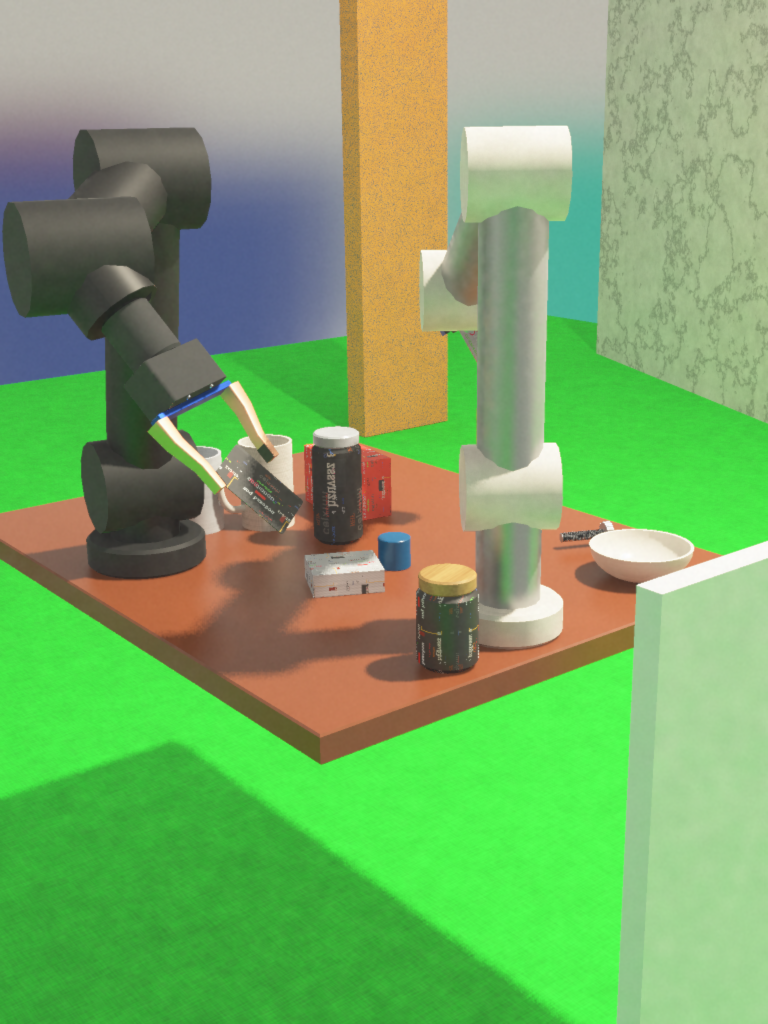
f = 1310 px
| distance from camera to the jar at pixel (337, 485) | 1.60 metres |
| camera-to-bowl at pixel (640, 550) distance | 1.55 metres |
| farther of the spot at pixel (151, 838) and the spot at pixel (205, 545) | The spot at pixel (151, 838) |
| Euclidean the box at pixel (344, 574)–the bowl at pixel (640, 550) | 0.36 metres |
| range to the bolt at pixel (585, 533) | 1.60 metres |
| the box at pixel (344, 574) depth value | 1.45 metres |
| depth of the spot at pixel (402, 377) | 4.79 metres |
